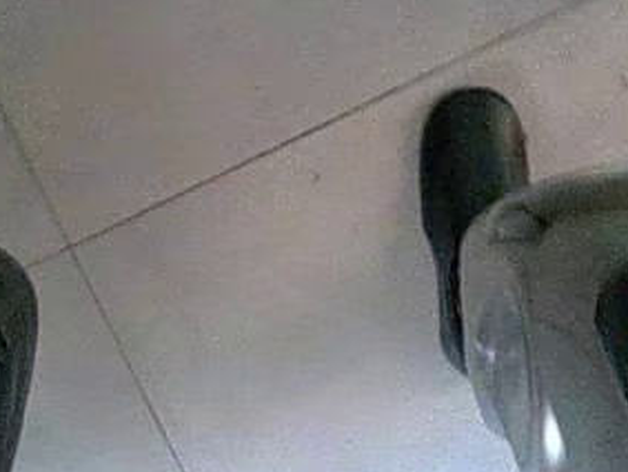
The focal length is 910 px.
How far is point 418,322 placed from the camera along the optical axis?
0.631 m

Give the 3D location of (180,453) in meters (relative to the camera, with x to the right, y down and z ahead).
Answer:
(-0.101, 0.164, 0.665)

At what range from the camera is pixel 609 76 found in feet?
1.943

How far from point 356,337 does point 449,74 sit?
7.68 inches

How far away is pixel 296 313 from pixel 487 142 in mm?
179

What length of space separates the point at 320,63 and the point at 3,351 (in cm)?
53.1

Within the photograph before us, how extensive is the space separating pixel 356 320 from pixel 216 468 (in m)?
0.158

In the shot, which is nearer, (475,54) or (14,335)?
(14,335)

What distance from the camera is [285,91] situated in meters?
0.606

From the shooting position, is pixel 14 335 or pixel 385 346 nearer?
pixel 14 335

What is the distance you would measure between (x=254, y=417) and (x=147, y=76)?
10.22 inches

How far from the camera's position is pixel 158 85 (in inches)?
24.06

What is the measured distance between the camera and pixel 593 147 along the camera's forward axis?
601 mm

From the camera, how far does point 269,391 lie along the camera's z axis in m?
0.652

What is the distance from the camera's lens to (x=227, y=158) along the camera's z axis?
61.7cm

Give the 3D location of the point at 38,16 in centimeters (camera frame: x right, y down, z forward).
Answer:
(-19.2, -15.3, 60.8)

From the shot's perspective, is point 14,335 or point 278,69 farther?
point 278,69

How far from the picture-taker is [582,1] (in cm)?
58.6

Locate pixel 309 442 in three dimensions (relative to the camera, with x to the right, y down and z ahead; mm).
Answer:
(-4, 153, 657)

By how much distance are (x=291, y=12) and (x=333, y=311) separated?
0.210 m

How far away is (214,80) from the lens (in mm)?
608
